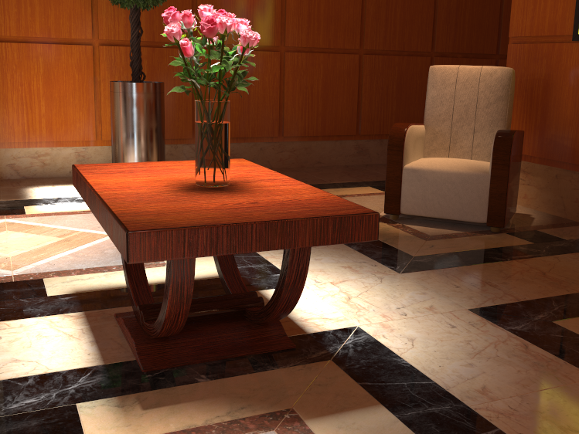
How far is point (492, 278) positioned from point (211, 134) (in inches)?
62.9

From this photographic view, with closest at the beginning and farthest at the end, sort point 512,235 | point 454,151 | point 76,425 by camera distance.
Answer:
point 76,425 → point 512,235 → point 454,151

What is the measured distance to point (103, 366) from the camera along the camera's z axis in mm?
2180

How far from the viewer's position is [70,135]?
5.48 metres

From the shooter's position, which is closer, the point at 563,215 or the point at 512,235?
the point at 512,235

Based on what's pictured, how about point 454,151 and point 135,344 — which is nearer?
point 135,344

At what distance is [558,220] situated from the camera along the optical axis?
14.4 feet

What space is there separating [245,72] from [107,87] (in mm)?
3581

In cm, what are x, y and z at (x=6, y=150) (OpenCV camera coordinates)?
(-220, -51, 535)

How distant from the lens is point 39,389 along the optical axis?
2021mm

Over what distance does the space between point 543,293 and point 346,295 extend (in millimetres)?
861

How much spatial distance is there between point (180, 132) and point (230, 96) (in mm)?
539

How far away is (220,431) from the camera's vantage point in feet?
5.95

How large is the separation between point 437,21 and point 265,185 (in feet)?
15.9

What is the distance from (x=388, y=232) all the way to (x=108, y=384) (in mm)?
2260

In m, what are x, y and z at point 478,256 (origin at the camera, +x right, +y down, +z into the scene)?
(0.97, 0.20, 3.51)

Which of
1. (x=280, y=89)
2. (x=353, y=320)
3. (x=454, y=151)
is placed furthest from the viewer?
(x=280, y=89)

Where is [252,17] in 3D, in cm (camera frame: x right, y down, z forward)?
(-32, -172, 586)

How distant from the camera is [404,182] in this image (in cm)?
418

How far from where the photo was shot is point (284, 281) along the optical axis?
6.90 ft

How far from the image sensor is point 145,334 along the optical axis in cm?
231

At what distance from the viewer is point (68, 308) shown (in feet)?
8.76

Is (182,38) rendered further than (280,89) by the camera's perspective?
No
